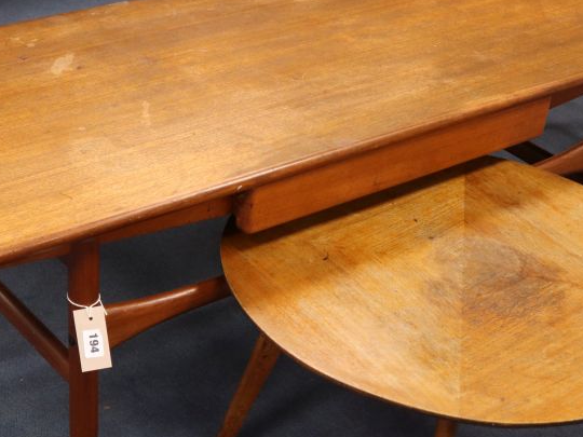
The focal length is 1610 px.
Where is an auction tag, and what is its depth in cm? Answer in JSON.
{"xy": [92, 338], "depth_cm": 194.0}
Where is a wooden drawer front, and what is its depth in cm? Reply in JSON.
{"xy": [387, 166], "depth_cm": 207.3}
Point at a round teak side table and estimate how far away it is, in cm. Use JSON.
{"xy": [475, 313], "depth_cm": 196.4}
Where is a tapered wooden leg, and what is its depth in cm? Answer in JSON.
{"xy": [83, 391], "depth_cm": 202.7}
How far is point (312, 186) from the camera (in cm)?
200.7
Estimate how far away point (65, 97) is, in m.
2.039
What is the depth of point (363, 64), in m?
2.189
